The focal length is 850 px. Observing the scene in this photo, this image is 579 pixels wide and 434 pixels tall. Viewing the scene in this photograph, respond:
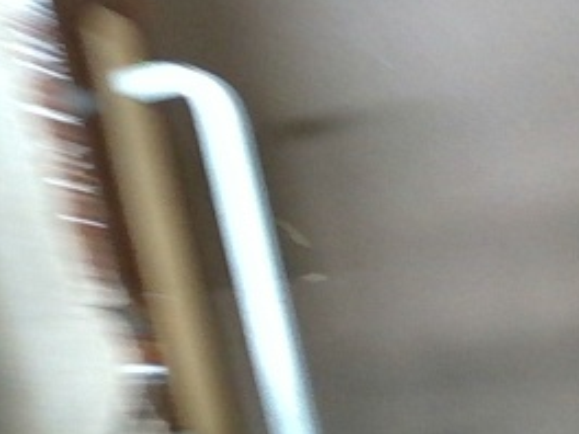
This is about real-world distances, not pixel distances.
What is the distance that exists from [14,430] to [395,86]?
0.730 feet

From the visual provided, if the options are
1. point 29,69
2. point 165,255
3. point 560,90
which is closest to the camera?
point 29,69

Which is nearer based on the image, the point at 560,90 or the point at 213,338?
the point at 213,338

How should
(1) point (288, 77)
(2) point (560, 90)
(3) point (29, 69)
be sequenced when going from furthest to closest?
(1) point (288, 77), (2) point (560, 90), (3) point (29, 69)

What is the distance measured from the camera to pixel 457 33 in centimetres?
38.9

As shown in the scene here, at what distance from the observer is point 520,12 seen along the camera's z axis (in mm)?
380

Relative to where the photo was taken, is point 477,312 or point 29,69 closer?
point 29,69

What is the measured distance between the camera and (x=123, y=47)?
0.271 metres

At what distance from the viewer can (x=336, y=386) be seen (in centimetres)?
44.2

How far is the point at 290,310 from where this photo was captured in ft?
1.436

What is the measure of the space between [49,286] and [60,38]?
0.087 metres

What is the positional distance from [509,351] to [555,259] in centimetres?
5.2

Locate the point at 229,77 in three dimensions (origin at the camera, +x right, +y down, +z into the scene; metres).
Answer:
(-0.029, -0.069, 0.418)

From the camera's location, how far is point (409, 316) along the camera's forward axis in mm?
425

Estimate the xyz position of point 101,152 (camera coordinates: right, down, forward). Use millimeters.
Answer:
(-57, -20, 259)

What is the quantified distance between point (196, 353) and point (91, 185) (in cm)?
6.4

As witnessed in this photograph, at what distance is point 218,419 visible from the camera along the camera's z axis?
0.279 metres

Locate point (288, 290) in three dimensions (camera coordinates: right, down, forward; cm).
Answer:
(0.0, 3.7, 43.6)

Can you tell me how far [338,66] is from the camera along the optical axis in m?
0.405

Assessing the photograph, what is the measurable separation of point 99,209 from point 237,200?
1.64 inches

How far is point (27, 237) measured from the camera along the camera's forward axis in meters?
0.290
